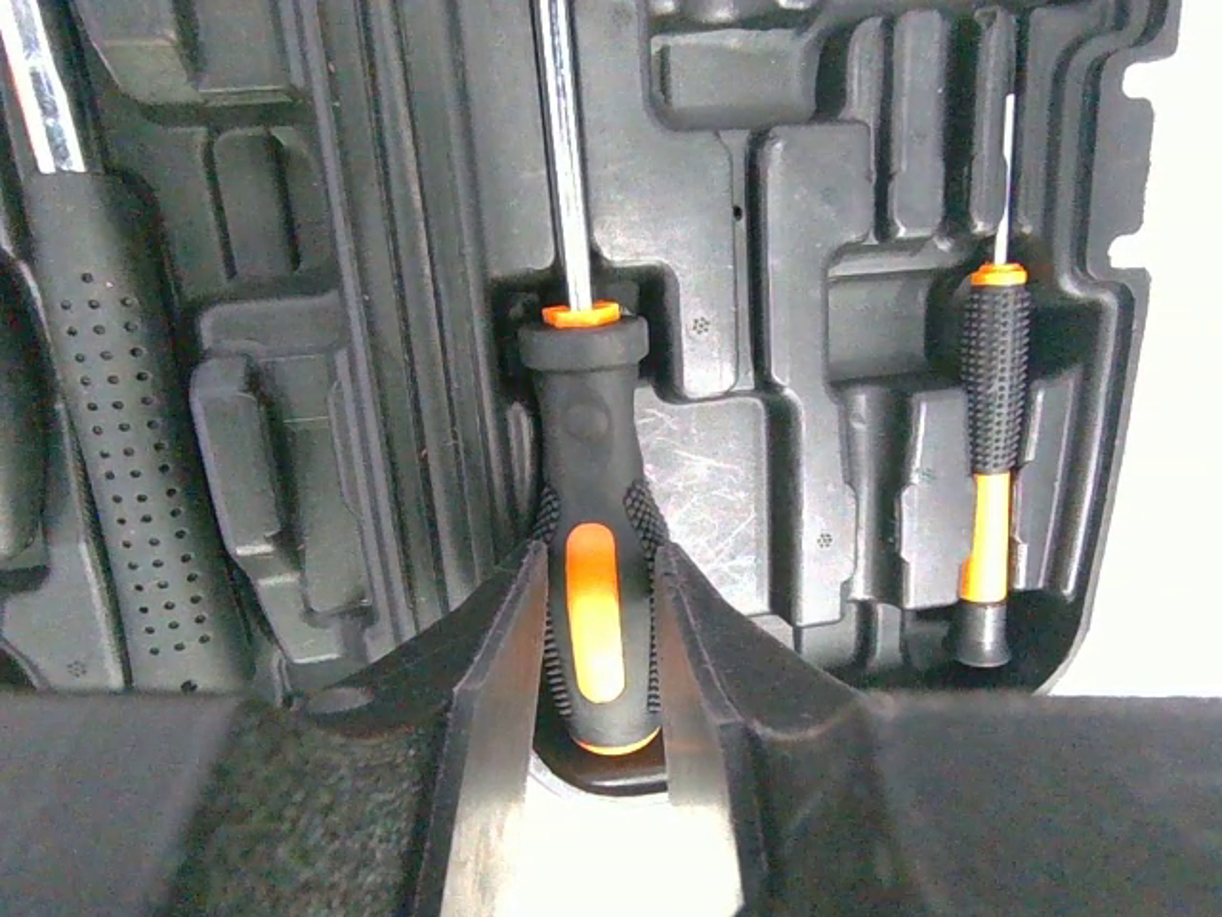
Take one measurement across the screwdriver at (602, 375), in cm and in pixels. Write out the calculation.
True span ≈ 2.0 cm
Opposite edges: (536, 381), (639, 373)
Span in pixels = √((639 − 536)² + (381 − 373)²) = 103 px
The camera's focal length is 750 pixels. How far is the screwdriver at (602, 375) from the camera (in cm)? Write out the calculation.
Distance = focal length × true span / span in pixels = 750 × 2.0 / 103 = 14.6 cm
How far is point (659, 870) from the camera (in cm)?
20.3
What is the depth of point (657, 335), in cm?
14.5
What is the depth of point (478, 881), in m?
0.077
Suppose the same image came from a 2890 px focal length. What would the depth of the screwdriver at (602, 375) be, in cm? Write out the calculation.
Distance = focal length × true span / span in pixels = 2890 × 2.0 / 103 = 56.1 cm
